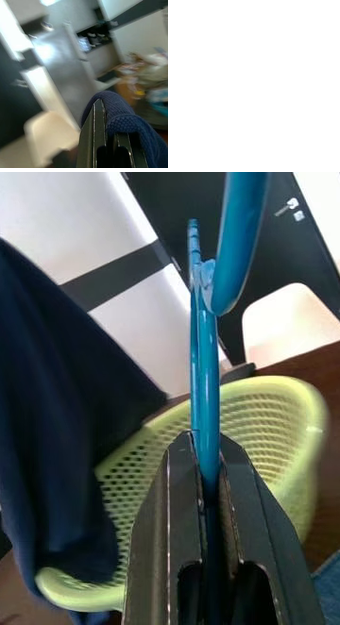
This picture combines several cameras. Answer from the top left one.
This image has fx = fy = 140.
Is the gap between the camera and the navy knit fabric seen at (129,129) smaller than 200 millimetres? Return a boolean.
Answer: true
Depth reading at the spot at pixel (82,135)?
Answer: Roughly 77 millimetres.
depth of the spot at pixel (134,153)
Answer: The depth is 65 millimetres.
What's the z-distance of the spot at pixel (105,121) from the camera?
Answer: Maybe 79 millimetres.
